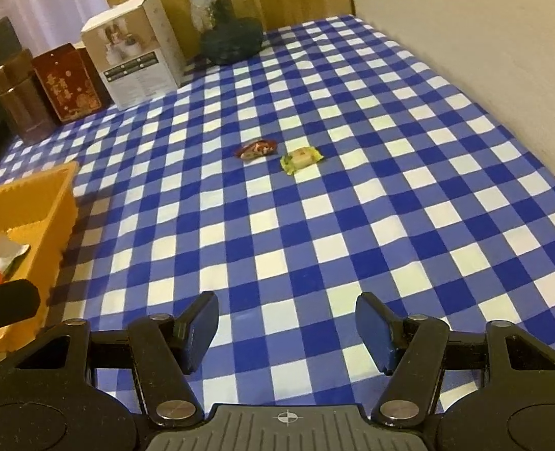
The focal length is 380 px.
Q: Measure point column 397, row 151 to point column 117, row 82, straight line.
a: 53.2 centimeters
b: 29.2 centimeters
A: a
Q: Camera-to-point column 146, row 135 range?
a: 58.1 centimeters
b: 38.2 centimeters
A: a
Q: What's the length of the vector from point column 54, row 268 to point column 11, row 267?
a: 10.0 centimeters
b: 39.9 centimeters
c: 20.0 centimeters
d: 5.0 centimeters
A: a
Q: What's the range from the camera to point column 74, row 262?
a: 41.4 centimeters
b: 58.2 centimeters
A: a
